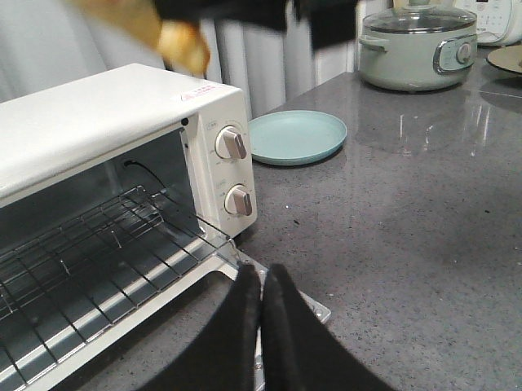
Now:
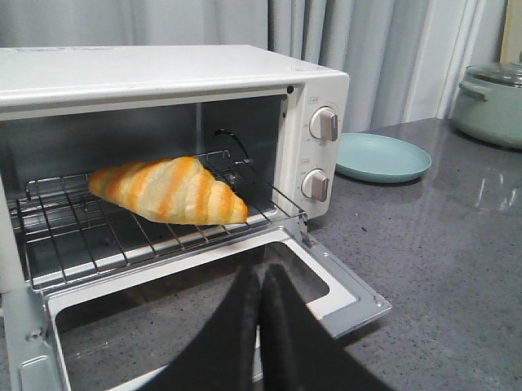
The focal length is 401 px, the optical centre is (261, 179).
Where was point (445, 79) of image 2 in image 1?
hidden
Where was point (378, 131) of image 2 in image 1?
[293, 104]
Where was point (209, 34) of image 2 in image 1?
[90, 57]
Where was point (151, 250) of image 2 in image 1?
[85, 322]
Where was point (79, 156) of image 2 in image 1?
out of view
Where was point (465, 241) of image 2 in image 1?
[389, 209]
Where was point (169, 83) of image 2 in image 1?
[46, 162]
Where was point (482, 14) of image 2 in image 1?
out of view
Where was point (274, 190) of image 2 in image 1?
[198, 219]
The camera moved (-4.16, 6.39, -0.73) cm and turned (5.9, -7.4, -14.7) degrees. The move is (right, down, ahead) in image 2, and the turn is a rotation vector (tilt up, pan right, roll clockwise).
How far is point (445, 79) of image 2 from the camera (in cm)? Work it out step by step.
Same point in image 1: hidden, so can't triangulate
Depth ~ 95.3 cm
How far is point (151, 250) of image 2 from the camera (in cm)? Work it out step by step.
Same point in image 1: (85, 322)
Lens distortion: small
Corrected for the turn = (85, 322) rotated by (-5.9, 7.4, 14.7) degrees = (104, 318)
Parallax in y = 318 - 250 = 68 px
Pixels from centre = 318 - 179 = 139 px
Depth = (focal length * move down - pixels from centre * move ahead) / parallax = (401 * 6.39 - 139 * (-0.73)) / 68 = (2562.39 - (-101.47)) / 68 = 2663.86 / 68 = 39.2 cm
